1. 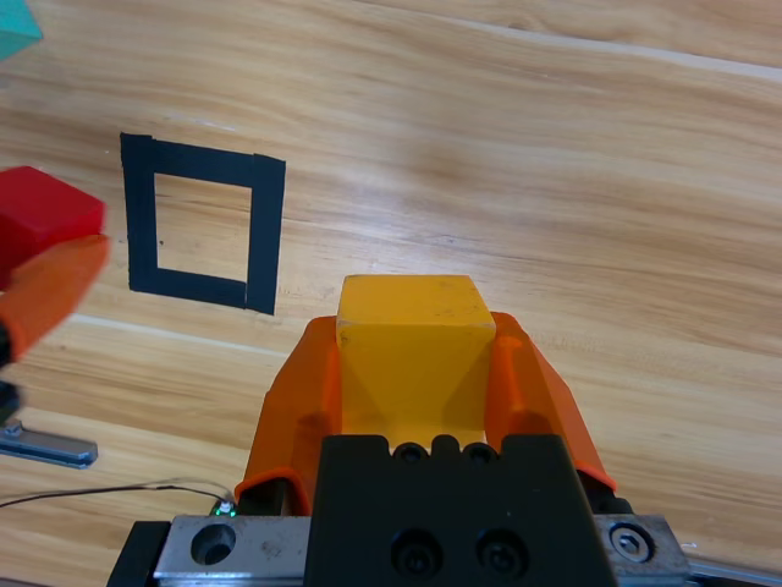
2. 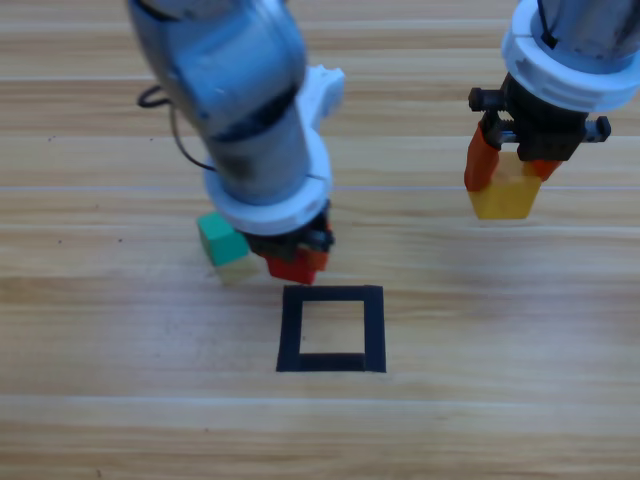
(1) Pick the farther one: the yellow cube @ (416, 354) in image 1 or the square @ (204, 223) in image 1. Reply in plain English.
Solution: The more distant is the square.
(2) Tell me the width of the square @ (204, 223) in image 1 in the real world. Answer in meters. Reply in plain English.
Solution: It measures about 0.102 m.
